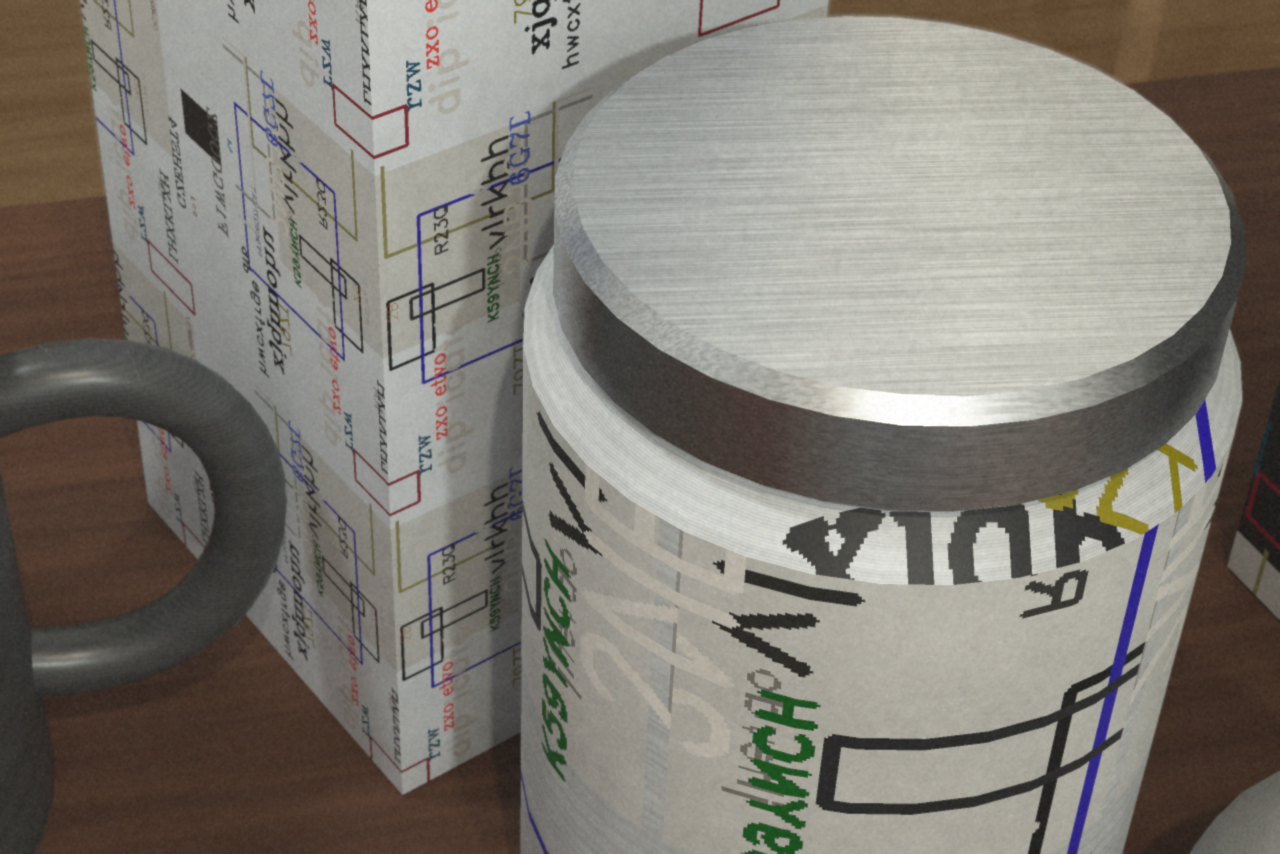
If you measured from the camera, would the spot at pixel [98, 665] or the jar at [866, 448] be closer?
=> the jar at [866, 448]
How far apart are the spot at pixel [442, 157] and the jar at [866, 448] in real space, point to point, in centimetres? A rough figure will do.
=> 7 centimetres
Give me the depth of the spot at pixel [1170, 604]. (Unit: centimetres) A rough figure will do.
=> 25 centimetres
Please tell me the depth of the spot at pixel [933, 203] as seen from the camera. (Unit: centimetres) A rough figure will do.
=> 25 centimetres
Is it the spot at pixel [249, 84] or the spot at pixel [886, 658] that's closer to the camera?
=> the spot at pixel [886, 658]
From this vantage point, how far off is the spot at pixel [545, 439], in centimetres? A rough figure will do.
=> 25 centimetres
Estimate the distance between the camera and the spot at pixel [442, 157]. (Unit: centimetres) A rough figure will do.
=> 27 centimetres
